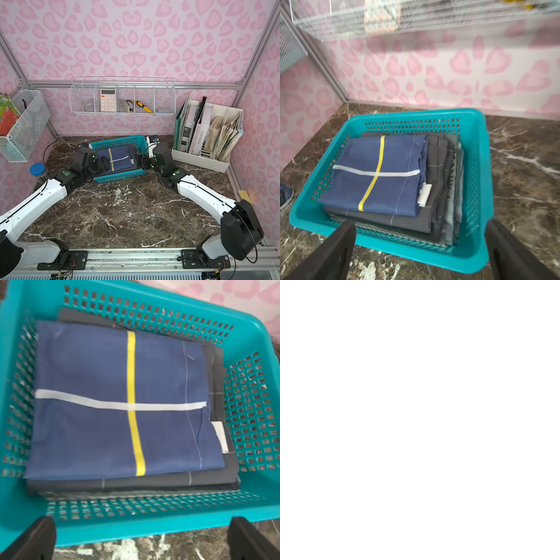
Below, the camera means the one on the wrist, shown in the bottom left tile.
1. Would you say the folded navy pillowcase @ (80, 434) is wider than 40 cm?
No.
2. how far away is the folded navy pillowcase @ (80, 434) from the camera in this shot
0.208 m.
